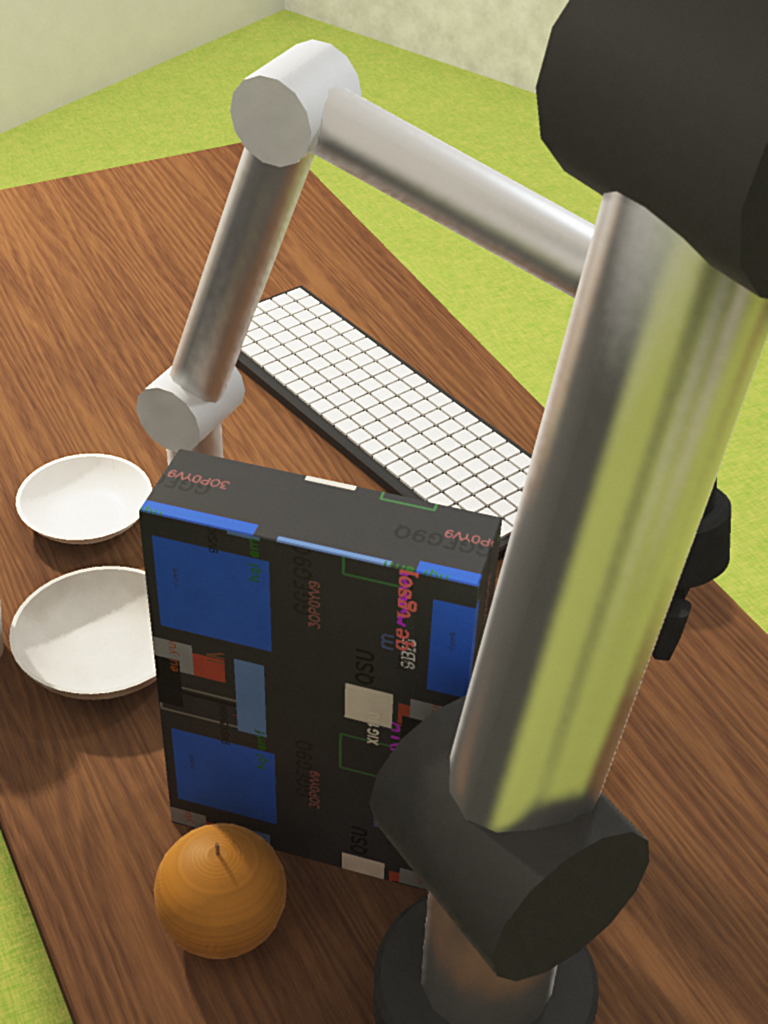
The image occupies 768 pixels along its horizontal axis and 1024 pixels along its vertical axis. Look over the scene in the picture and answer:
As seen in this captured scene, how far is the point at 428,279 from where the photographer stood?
311.1 cm

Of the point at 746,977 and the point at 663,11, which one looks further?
the point at 746,977

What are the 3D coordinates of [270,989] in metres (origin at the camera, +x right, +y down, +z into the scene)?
(-0.071, 0.297, 0.885)

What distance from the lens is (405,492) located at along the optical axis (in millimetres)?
1234

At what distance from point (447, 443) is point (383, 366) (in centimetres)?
13.4

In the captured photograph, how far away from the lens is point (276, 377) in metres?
1.355

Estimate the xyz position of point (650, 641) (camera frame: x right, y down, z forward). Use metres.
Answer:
(0.123, 0.060, 0.653)

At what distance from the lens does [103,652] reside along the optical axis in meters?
1.093

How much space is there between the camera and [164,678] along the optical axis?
881 millimetres

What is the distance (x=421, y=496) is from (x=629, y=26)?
2.415 ft

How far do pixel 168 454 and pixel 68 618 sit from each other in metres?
0.153

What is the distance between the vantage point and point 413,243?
3227 mm

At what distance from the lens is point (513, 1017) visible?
2.683 feet

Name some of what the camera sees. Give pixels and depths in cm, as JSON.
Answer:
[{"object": "box", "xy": [304, 645], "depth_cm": 82.5}, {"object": "keyboard", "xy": [381, 410], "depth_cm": 131.9}]

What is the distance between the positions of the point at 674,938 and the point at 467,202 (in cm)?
48.7

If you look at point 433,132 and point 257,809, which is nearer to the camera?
point 257,809

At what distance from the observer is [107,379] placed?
1372mm

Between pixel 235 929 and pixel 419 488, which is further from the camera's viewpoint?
pixel 419 488
